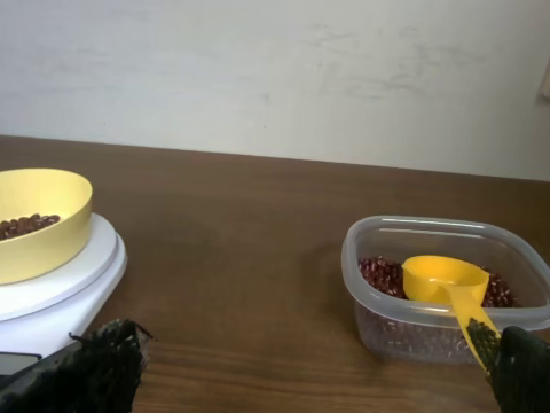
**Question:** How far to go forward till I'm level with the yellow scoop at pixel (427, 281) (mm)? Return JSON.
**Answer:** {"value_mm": 152}

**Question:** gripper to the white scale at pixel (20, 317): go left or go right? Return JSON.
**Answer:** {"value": "left"}

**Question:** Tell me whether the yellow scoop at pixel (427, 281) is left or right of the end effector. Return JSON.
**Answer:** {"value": "right"}

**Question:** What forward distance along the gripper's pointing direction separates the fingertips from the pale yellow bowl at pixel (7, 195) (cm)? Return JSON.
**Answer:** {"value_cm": 23}

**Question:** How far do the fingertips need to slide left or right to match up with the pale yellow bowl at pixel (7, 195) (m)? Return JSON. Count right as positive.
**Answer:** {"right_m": -0.28}

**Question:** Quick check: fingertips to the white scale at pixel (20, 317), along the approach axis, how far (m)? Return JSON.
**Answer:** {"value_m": 0.14}

